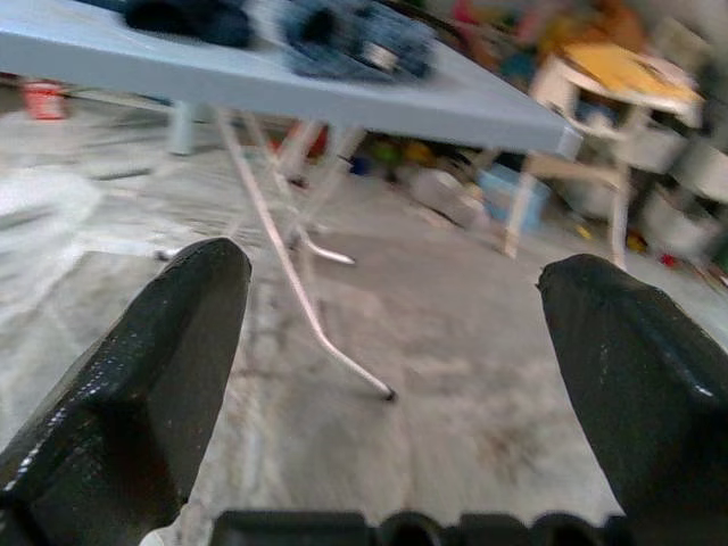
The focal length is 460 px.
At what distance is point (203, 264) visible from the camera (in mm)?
79

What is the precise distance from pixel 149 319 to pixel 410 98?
22.99 inches

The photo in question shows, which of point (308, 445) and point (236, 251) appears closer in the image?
point (236, 251)

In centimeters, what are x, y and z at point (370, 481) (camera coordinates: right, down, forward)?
(1.8, 43.3, 94.4)

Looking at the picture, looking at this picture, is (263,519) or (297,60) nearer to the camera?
(263,519)

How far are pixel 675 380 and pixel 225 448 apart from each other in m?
1.002

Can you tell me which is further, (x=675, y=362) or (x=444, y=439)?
(x=444, y=439)

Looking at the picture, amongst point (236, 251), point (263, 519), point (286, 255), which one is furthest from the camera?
point (286, 255)

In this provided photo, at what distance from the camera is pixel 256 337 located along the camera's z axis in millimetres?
1213

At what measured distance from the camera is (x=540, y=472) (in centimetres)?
104.7

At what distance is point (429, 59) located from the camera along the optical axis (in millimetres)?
667

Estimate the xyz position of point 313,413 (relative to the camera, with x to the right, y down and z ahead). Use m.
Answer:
(-0.109, 0.329, 1.053)

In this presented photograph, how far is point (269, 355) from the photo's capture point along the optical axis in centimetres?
117.0

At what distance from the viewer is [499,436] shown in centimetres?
110.2

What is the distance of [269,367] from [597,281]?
1116 mm

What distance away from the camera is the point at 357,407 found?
42.81 inches

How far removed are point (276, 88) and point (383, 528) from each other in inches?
21.67

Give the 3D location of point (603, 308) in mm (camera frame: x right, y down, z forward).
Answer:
(41, 7, 79)

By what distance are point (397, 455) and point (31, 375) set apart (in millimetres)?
797

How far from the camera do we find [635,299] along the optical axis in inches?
2.86

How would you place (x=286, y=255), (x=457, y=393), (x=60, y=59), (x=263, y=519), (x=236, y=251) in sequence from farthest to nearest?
(x=457, y=393), (x=286, y=255), (x=60, y=59), (x=236, y=251), (x=263, y=519)

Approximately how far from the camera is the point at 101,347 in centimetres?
6.5

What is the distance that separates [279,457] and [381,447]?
220mm
